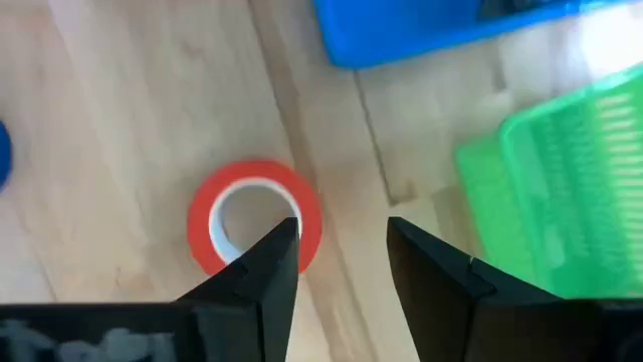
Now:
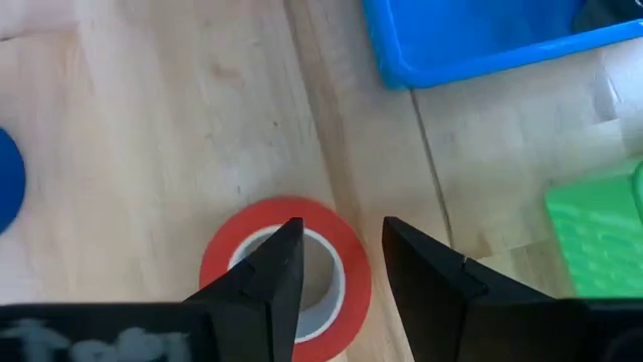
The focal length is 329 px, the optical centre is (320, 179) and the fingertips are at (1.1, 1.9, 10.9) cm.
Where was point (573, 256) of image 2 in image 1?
[474, 196]
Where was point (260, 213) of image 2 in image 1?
[232, 173]
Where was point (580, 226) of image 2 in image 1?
[479, 174]
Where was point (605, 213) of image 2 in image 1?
[494, 164]
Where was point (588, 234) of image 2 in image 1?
[484, 180]
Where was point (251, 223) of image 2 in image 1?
[225, 182]
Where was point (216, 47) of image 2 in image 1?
[186, 30]
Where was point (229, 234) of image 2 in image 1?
[209, 190]
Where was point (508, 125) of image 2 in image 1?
[430, 95]
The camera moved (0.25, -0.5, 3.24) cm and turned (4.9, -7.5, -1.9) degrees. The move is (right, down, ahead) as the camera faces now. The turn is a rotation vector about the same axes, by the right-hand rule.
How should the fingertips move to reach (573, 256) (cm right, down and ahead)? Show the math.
In image 1: (474, 196)
Lens distortion: small
Corrected for the turn = (474, 196) rotated by (-4.9, 7.5, 1.9) degrees = (531, 233)
Shift in x = 531 − 573 = -42 px
Pixels from centre = 531 − 320 = 211 px
Depth = (focal length × move right − pixels from centre × move ahead) ÷ shift = (329 × 0.25 − 211 × 3.24) ÷ (-42) = (82.25 − 683.64) ÷ (-42) = -601.39 ÷ (-42) = 14.3 cm
Right of the camera ≈ 11.2 cm
Down from the camera ≈ 3.4 cm
Offset = (right, down, depth) − fingertips = (11.2, 3.4, 14.3) − (1.1, 1.9, 10.9) = (10.1, 1.5, 3.4) cm
Between the fingers? no
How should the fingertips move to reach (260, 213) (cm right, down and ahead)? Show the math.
In image 1: (232, 173)
Lens distortion: small
Corrected for the turn = (232, 173) rotated by (-4.9, 7.5, 1.9) degrees = (277, 199)
Shift in x = 277 − 260 = 17 px
Pixels from centre = 277 − 320 = -43 px
Depth = (focal length × move right − pixels from centre × move ahead) ÷ shift = (329 × 0.25 − (-43) × 3.24) ÷ 17 = (82.25 − (-139.32)) ÷ 17 = 221.57 ÷ 17 = 13.0 cm
Right of the camera = (x − centre x) × depth ÷ focal length = (260 − 320) × 13.0 ÷ 329 = -2.4 cm
Down from the camera = (y − centre y) × depth ÷ focal length = (213 − 179) × 13.0 ÷ 329 = 1.3 cm
Offset = (right, down, depth) − fingertips = (-2.4, 1.3, 13.0) − (1.1, 1.9, 10.9) = (-3.5, -0.6, 2.1) cm
Between the fingers? no
